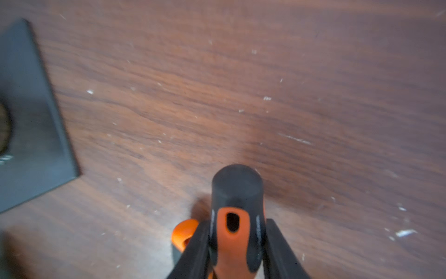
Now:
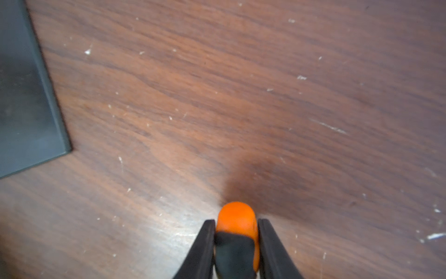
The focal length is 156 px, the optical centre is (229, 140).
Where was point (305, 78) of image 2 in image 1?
[270, 98]
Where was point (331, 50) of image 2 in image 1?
[290, 73]
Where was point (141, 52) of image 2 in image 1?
[132, 88]
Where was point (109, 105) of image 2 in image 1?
[108, 134]
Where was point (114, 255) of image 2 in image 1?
[118, 266]
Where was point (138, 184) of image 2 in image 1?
[135, 200]
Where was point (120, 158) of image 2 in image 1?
[119, 179]
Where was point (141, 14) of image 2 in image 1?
[132, 58]
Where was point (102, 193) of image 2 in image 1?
[105, 210]
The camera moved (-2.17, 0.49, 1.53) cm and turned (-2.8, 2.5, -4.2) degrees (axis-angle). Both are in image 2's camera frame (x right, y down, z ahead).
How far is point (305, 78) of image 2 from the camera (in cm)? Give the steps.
Same point in image 1: (270, 98)
Lens distortion: small
With the camera's turn undone = (270, 98) rotated by (2.8, -2.5, 4.2) degrees = (267, 93)
Parallax in x = 267 - 305 = -38 px
Pixels from centre = 267 - 229 = 38 px
Depth = (focal length * move right - pixels from centre * move ahead) / parallax = (156 * (-2.17) - 38 * 1.53) / (-38) = (-338.52 - 58.14) / (-38) = -396.66 / (-38) = 10.4 cm
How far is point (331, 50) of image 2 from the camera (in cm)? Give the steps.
Same point in image 1: (290, 73)
Lens distortion: small, but non-square pixels can throw off triangulation
Depth by eye: about 10.0 cm
